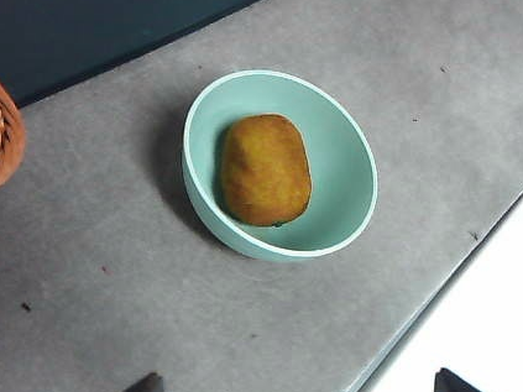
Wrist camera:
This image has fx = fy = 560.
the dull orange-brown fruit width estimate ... 2.1 inches
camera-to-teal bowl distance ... 14.2 inches
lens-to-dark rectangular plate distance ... 14.1 inches
